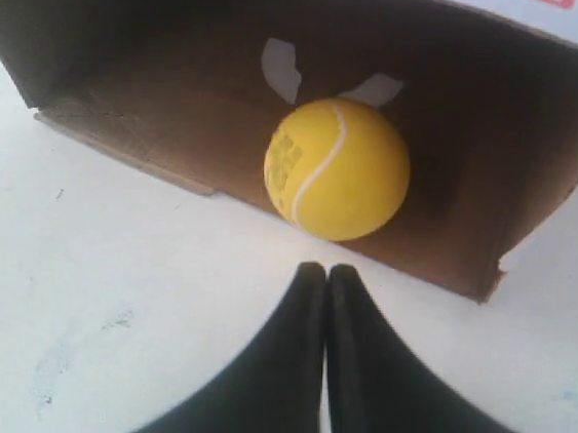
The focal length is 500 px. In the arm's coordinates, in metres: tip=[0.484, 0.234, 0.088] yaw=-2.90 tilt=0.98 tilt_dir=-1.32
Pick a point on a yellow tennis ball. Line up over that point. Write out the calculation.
Yellow tennis ball: at (338, 168)
Where the gripper would land: (324, 375)
Gap right in the picture ≈ 0.004 m
Gap up in the picture ≈ 0.049 m
Picture right, in the arm's axes = (cos(yaw), sin(yaw)) = (cos(-2.90), sin(-2.90)) = (-0.971, -0.239)
Picture up, in the arm's axes = (-sin(yaw), cos(yaw)) = (0.239, -0.971)
Move = gap right × picture right + gap up × picture up = 0.004 × (-0.971, -0.239) + 0.049 × (0.239, -0.971) = (0.008, -0.049) m
Target = tip + move = (0.484, 0.234) + (0.008, -0.049) = (0.492, 0.185) m
Distance to move = √(0.008² + (-0.049)²) = 0.050 m
Lined up already (within 0.02 m)? 0.050 ≥ 0.02, so no
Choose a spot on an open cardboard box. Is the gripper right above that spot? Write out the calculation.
Open cardboard box: at (513, 166)
Where the gripper would land: (324, 375)
Gap right in the picture ≈ 0.083 m
Gap up in the picture ≈ 0.088 m
Picture right, in the arm's axes = (cos(yaw), sin(yaw)) = (cos(-2.90), sin(-2.90)) = (-0.971, -0.239)
Picture up, in the arm's axes = (-sin(yaw), cos(yaw)) = (0.239, -0.971)
Move = gap right × picture right + gap up × picture up = 0.083 × (-0.971, -0.239) + 0.088 × (0.239, -0.971) = (-0.060, -0.105) m
Target = tip + move = (0.484, 0.234) + (-0.060, -0.105) = (0.424, 0.129) m
Distance to move = √((-0.060)² + (-0.105)²) = 0.121 m
Lined up (within 0.02 m)? 0.121 ≥ 0.02, so no
